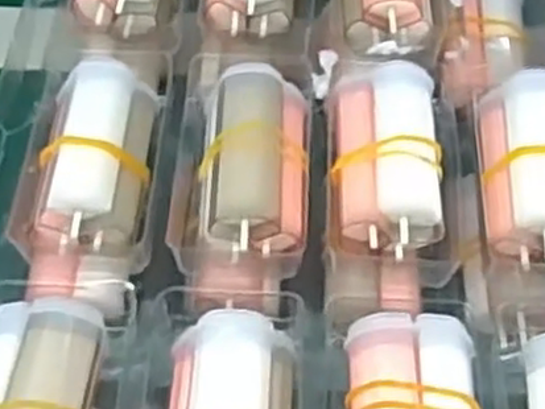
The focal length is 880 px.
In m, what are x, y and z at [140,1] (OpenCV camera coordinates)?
(-0.052, -0.080, 0.340)

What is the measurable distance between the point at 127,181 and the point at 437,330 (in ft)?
0.376

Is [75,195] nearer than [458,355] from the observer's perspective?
No

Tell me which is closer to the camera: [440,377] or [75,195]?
[440,377]

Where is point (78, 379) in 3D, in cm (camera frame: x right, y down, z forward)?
(-5.5, 4.9, 25.8)

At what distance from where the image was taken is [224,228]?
0.287 metres

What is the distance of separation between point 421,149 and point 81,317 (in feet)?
0.396

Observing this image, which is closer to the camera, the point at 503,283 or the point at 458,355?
the point at 458,355

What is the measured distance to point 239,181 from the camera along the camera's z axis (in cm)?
29.1

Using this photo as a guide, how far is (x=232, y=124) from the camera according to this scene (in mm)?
302

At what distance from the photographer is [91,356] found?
0.862 ft

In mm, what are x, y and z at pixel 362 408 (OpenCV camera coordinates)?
(25, 56, 251)

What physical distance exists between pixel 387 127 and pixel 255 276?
7.0 cm

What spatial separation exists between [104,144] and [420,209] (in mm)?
107

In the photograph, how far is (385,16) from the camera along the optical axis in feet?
1.097

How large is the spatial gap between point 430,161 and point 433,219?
0.063 feet

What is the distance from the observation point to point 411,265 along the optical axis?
0.314m

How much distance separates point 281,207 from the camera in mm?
296

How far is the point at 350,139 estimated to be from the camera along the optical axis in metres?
0.306

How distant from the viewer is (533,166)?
0.292 meters
